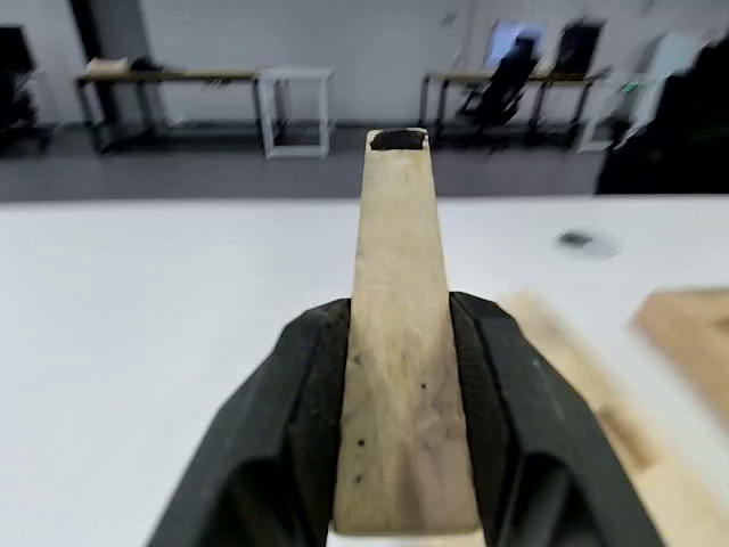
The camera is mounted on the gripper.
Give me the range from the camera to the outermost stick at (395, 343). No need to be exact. 9 centimetres.
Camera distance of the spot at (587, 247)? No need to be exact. 43 centimetres.
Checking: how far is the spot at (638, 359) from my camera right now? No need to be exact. 27 centimetres.
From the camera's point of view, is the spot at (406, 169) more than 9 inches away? No.
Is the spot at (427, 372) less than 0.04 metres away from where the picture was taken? No.
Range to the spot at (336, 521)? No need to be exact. 7 centimetres.
